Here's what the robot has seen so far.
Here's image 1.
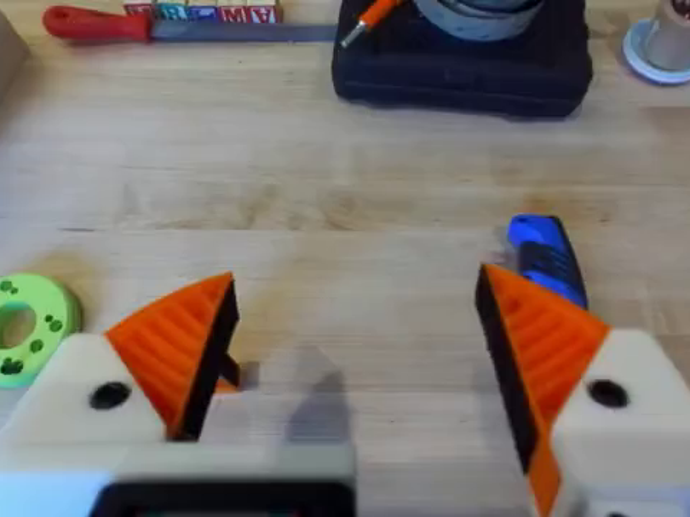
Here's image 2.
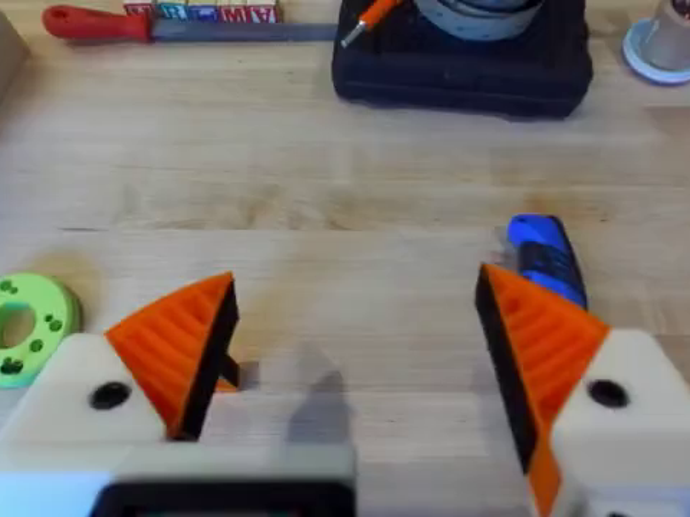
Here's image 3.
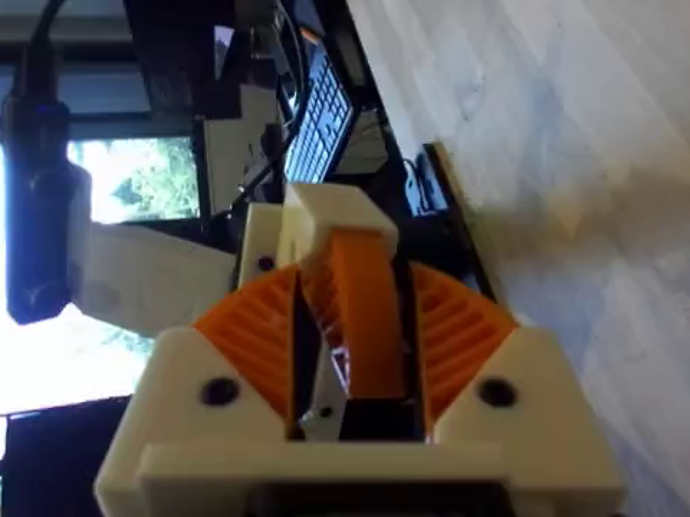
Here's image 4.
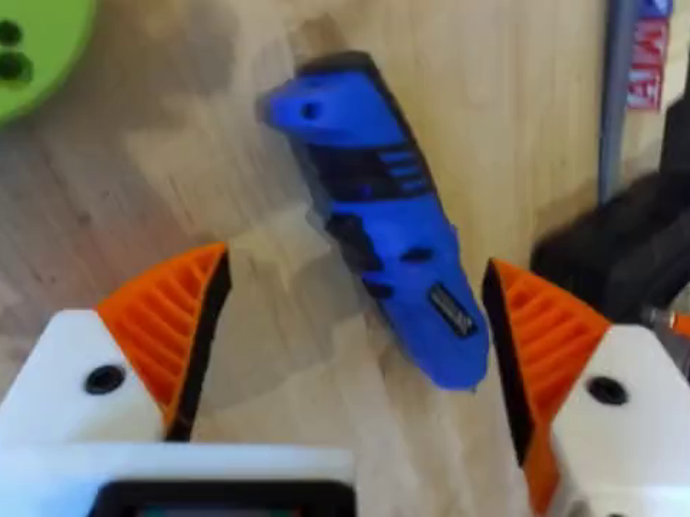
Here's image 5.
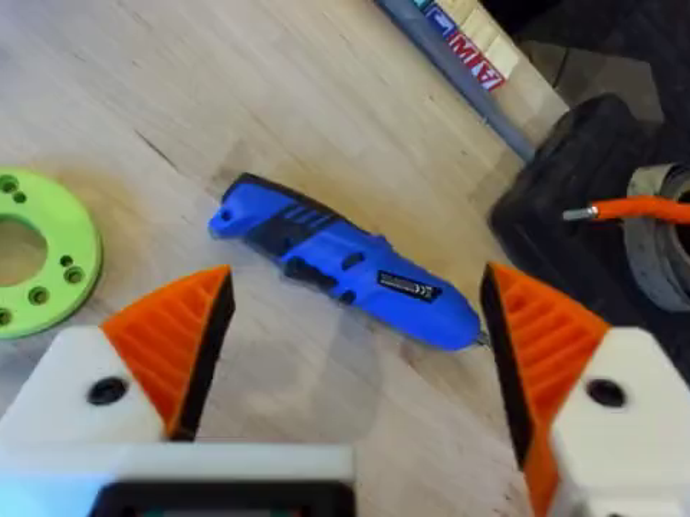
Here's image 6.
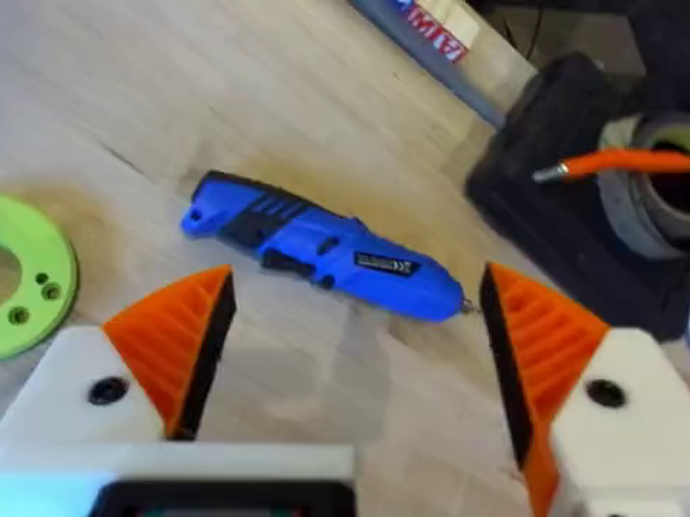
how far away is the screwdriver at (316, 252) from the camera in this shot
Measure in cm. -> From where the picture was taken, the screwdriver at (316, 252) is about 33.6cm away.
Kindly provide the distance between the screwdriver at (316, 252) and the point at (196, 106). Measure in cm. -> The straight-line distance between the screwdriver at (316, 252) and the point at (196, 106) is 13.1cm.
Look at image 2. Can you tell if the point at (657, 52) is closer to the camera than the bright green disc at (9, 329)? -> nope
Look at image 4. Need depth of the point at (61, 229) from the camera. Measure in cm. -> The point at (61, 229) appears at a camera distance of 17.4cm.
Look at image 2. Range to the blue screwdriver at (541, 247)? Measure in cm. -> The distance from the camera to the blue screwdriver at (541, 247) comes out to 41.1cm.
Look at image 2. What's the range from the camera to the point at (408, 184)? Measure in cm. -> Measured from the camera, the point at (408, 184) is 47.4cm away.
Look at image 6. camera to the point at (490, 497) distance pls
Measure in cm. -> The point at (490, 497) is at a depth of 40.6cm.
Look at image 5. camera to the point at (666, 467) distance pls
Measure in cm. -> The depth of the point at (666, 467) is 11.3cm.
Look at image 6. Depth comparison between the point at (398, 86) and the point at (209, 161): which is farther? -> Comparing the point at (398, 86) with the point at (209, 161), the object at greater depth is the point at (398, 86).
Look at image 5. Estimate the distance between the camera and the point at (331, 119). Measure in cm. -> The camera is separated from the point at (331, 119) by 39.0cm.
